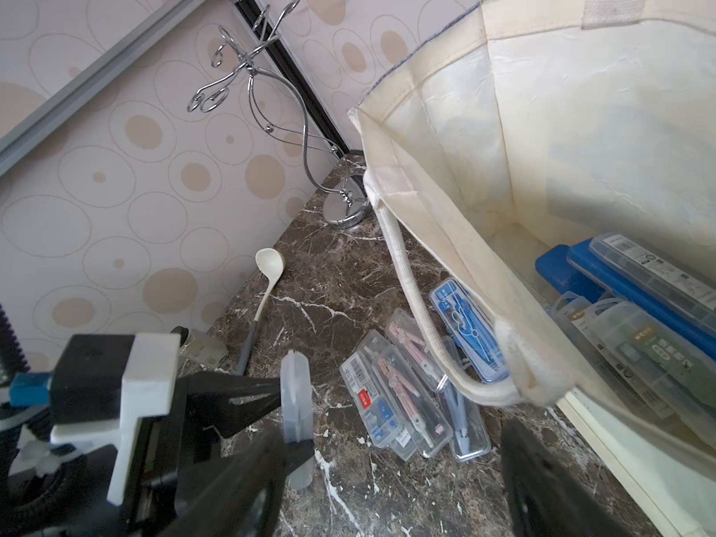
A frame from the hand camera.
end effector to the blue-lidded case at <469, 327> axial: 28 cm
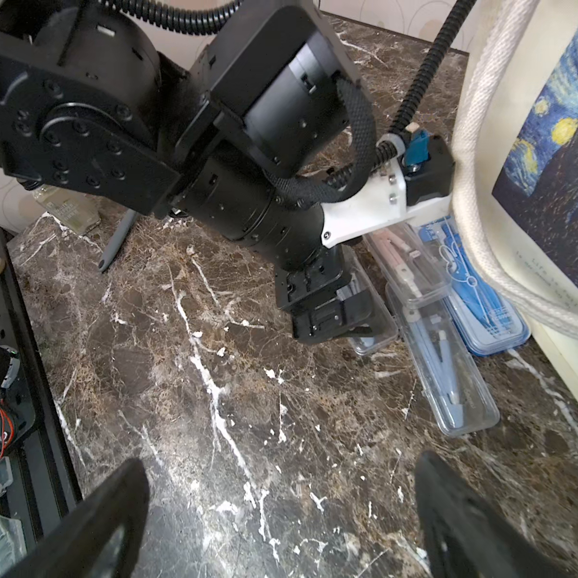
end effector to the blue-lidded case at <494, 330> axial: 17 cm
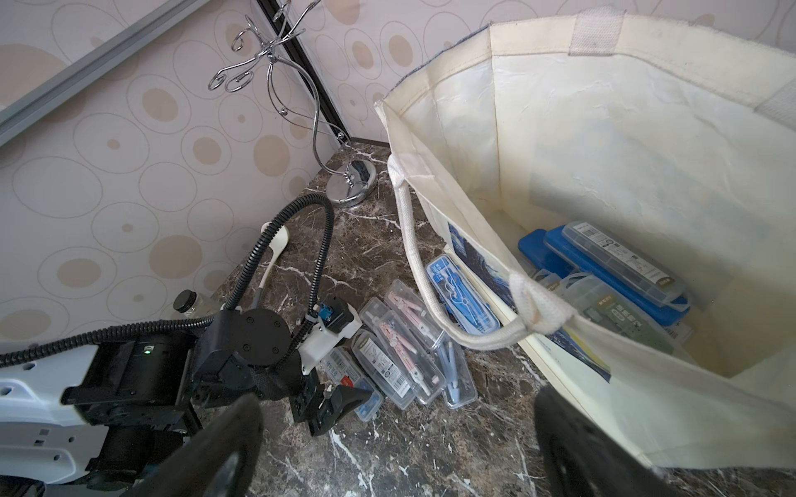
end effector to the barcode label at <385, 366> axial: 24 cm
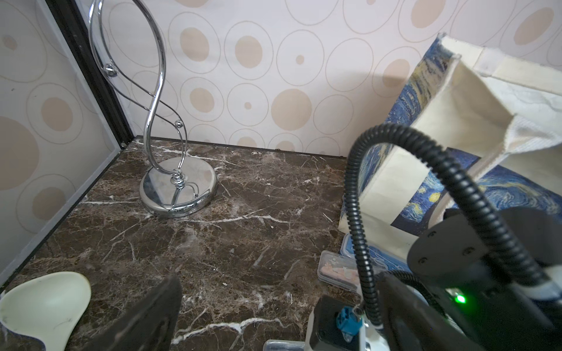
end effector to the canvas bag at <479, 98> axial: 13 cm
